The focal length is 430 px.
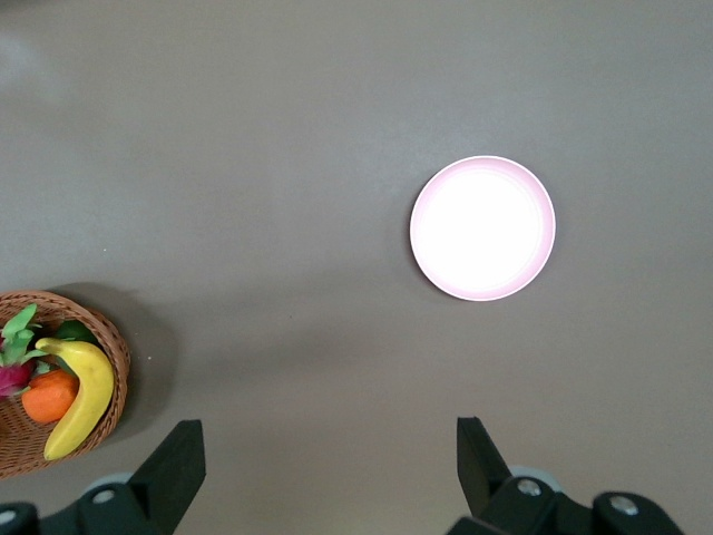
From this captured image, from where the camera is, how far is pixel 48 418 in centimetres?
57.9

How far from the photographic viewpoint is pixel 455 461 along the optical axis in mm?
649

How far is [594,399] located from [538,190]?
12.66 inches

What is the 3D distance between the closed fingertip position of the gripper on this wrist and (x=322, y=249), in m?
0.46

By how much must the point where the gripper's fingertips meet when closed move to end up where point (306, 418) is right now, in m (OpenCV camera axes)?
(-0.068, 0.165, 0.484)

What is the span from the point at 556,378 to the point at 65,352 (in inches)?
25.87

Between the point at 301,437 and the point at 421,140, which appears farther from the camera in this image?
the point at 301,437

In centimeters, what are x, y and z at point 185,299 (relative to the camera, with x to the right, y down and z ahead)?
(-25.4, 4.4, 62.9)

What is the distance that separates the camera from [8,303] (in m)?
0.56

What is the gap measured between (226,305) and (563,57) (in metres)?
0.58

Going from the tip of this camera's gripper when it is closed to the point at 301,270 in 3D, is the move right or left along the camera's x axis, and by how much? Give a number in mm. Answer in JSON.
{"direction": "left", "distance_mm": 72}

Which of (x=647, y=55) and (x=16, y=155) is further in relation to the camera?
(x=16, y=155)

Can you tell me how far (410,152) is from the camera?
0.59 metres

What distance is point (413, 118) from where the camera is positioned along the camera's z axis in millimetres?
589

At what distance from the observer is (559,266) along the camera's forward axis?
0.61 meters

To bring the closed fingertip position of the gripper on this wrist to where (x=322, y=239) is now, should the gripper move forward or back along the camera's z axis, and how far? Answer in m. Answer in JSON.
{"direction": "forward", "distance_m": 0.449}

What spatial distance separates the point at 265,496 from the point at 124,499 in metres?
0.64

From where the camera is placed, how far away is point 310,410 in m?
0.65

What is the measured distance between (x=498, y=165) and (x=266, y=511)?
62.2 cm

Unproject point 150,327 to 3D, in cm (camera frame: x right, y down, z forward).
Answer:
(-30.9, 8.6, 63.6)

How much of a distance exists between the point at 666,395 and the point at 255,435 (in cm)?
61.4

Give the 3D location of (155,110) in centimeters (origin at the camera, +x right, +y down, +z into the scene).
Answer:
(-28.4, -22.1, 59.7)

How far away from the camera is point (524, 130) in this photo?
0.59 meters

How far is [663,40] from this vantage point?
0.57 metres
